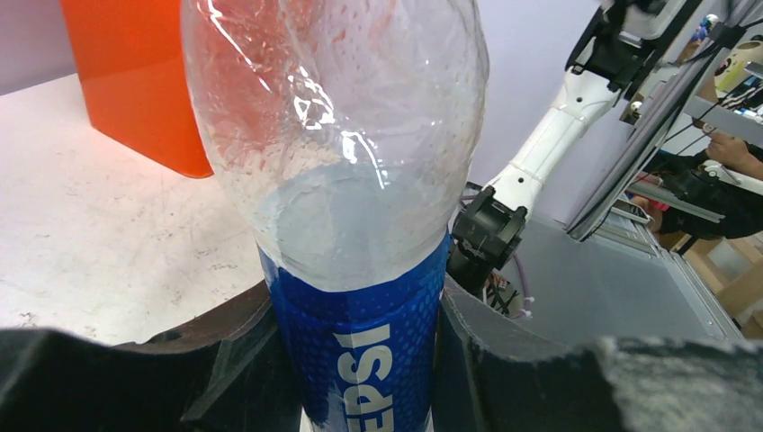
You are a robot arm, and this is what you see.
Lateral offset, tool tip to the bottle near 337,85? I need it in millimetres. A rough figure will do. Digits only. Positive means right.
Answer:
-1
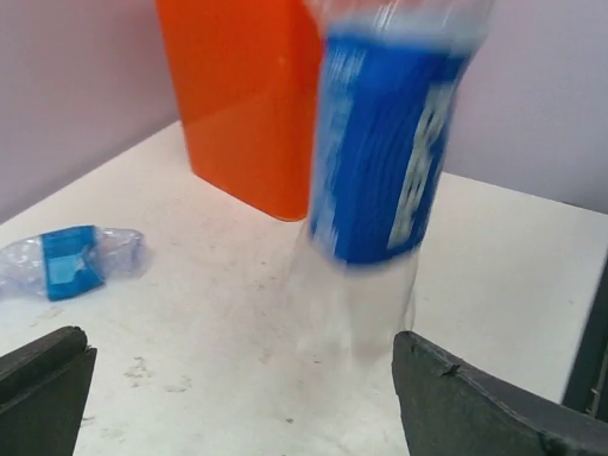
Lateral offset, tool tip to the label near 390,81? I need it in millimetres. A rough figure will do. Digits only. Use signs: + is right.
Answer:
42
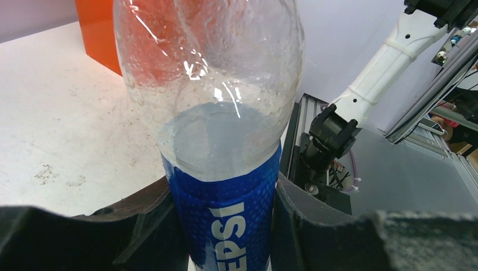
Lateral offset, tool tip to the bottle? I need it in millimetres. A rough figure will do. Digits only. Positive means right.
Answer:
-1
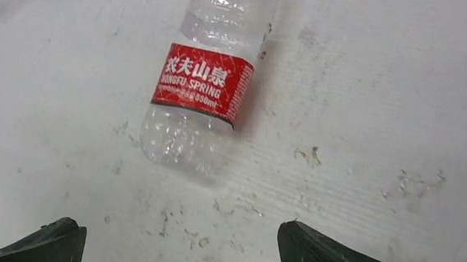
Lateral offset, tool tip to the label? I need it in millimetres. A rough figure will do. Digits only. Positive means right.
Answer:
17
